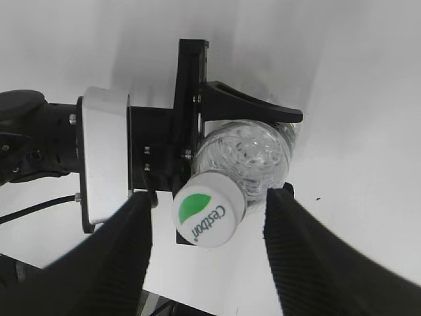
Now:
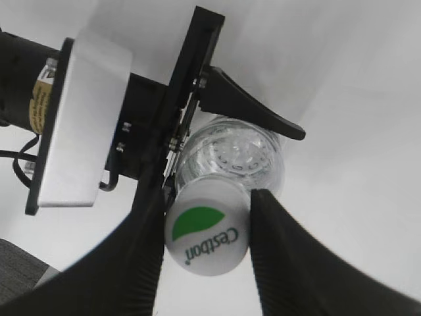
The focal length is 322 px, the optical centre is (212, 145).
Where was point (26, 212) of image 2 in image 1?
[85, 232]
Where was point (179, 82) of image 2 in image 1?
[181, 103]
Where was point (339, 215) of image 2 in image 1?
[374, 183]
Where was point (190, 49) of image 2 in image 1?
[183, 74]
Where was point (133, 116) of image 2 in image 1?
[152, 140]
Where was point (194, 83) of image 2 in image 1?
[193, 101]
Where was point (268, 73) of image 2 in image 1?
[267, 71]
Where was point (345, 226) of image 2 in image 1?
[384, 192]
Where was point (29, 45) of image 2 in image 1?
[66, 108]
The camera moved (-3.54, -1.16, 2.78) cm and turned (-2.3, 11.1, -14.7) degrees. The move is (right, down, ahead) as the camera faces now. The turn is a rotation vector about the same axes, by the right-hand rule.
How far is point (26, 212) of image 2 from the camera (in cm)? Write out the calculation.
In image 1: (85, 232)
Lens distortion: small
Corrected for the turn = (85, 232) rotated by (2.3, -11.1, 14.7) degrees = (-11, 180)
Disparity in x = -11 − 26 = -37 px
Pixels from centre = -11 − 212 = -223 px
Depth = (focal length × move right − pixels from centre × move ahead) ÷ disparity = (322 × (-3.54) − (-223) × 2.78) ÷ (-37) = (-1139.88 − (-619.94)) ÷ (-37) = -519.94 ÷ (-37) = 14.1 cm
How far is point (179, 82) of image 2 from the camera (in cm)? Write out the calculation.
In image 1: (181, 103)
Lens distortion: small
Corrected for the turn = (181, 103) rotated by (2.3, -11.1, 14.7) degrees = (130, 73)
Disparity in x = 130 − 179 = -49 px
Pixels from centre = 130 − 212 = -82 px
Depth = (focal length × move right − pixels from centre × move ahead) ÷ disparity = (322 × (-3.54) − (-82) × 2.78) ÷ (-49) = (-1139.88 − (-227.96)) ÷ (-49) = -911.92 ÷ (-49) = 18.6 cm
